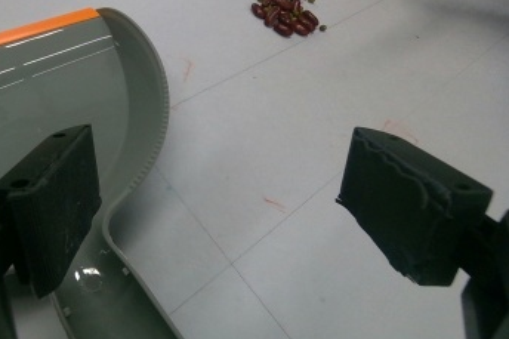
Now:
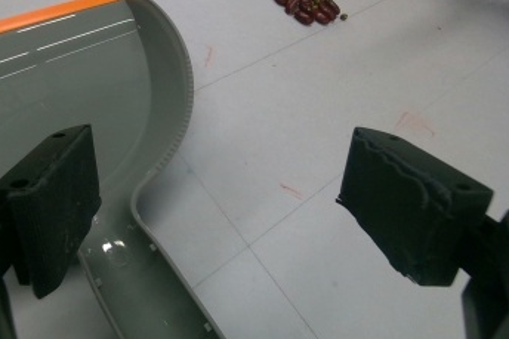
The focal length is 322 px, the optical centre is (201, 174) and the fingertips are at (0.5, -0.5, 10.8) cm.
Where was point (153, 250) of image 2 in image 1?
[125, 275]
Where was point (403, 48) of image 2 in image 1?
[382, 57]
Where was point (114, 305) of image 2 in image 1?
[83, 335]
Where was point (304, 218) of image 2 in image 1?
[289, 232]
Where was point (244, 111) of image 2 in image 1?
[225, 125]
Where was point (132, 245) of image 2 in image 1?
[105, 270]
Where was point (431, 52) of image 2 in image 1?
[410, 60]
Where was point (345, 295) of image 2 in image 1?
[334, 311]
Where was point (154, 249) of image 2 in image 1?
[127, 273]
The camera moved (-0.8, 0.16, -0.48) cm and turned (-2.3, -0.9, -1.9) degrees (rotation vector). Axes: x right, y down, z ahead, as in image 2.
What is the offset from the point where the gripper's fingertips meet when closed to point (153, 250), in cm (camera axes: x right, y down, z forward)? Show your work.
In image 1: (125, 275)
Lens distortion: small
With the camera's turn undone = (125, 275) rotated by (2.3, 0.9, 1.9) degrees = (128, 258)
Disparity in x = 128 - 153 = -25 px
Pixels from centre = 128 - 201 = -73 px
Depth = (focal length × move right - pixels from centre × move ahead) / disparity = (322 × (-0.8) - (-73) × (-0.48)) / (-25) = (-257.6 - 35.04) / (-25) = -292.64 / (-25) = 11.7 cm
Right of the camera = (x - centre x) × depth / focal length = (153 - 201) × 11.7 / 322 = -1.7 cm
Down from the camera = (y - centre y) × depth / focal length = (250 - 174) × 11.7 / 322 = 2.8 cm
From the fingertips = (right, down, depth) - fingertips = (-1.7, 2.8, 11.7) - (0.5, -0.5, 10.8) = (-2.2, 3.3, 0.9) cm
Would the fingertips close on that exact spot? no
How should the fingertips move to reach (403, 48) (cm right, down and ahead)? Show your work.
In image 1: (382, 57)
Lens distortion: small
With the camera's turn undone = (382, 57) rotated by (2.3, 0.9, 1.9) degrees = (396, 47)
Disparity in x = 396 - 403 = -7 px, too small to triangulate
Estimated depth ≈ 24.7 cm
Right of the camera ≈ 15.6 cm
Down from the camera ≈ -9.8 cm
From the fingertips = (right, down, depth) - fingertips = (15.6, -9.8, 24.7) - (0.5, -0.5, 10.8) = (15.1, -9.3, 13.9) cm
Would the fingertips close on that exact spot? no
